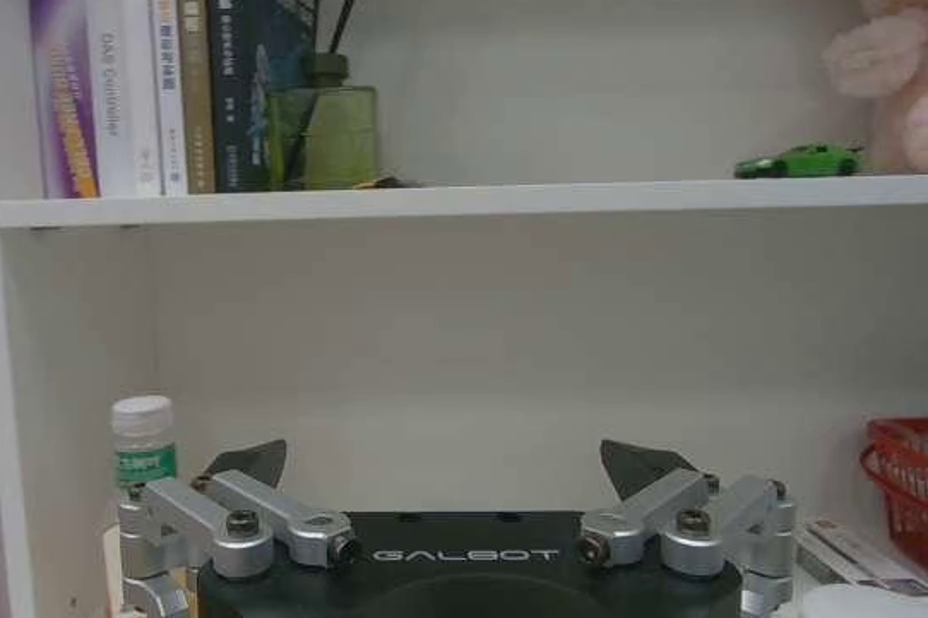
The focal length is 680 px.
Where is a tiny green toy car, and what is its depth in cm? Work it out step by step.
Pixel: (797, 161)
Edges: (738, 163), (859, 159)
Size in pixels = √((859 - 738)² + (163 - 159)²) = 121 px
True size ≈ 7.9 cm
Distance from the camera = focal length · true size / size in pixels = 680 · 7.9 / 121 = 44.4 cm
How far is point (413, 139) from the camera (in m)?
0.674
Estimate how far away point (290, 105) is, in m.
0.552
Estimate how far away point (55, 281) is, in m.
0.528
